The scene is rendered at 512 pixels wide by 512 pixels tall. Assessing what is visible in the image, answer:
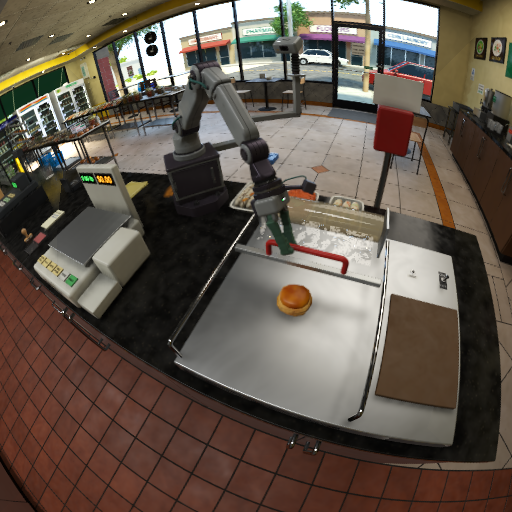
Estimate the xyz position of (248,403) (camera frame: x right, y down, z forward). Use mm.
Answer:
(-16, 321, 489)

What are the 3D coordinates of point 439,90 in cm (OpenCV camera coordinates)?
(407.4, -367.4, 372.2)

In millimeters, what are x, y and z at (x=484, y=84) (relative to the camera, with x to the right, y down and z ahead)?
(4127, -3098, 2454)

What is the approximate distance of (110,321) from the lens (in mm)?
656

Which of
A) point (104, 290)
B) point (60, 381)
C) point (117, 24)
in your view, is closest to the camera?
point (104, 290)

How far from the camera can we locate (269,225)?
499 mm

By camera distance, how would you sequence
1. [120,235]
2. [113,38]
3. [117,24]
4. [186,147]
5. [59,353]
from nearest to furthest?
[120,235], [186,147], [59,353], [117,24], [113,38]

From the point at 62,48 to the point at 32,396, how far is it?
29.934 ft

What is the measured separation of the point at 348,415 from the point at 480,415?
385 mm

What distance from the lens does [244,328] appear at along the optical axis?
1.825 ft

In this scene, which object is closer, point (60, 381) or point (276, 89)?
point (60, 381)

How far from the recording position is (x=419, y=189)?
2.570m

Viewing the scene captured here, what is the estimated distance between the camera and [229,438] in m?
1.119

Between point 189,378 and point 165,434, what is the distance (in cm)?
100.7

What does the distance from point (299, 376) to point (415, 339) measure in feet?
0.908

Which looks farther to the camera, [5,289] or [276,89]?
[276,89]

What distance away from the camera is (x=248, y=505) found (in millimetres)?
841

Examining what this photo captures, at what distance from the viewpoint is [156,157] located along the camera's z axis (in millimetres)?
3786

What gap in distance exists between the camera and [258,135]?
0.467 meters

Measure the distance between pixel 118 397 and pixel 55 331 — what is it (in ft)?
3.080

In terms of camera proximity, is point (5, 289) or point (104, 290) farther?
point (5, 289)

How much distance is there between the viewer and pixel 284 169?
3.013m

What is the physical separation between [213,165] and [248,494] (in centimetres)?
155.2
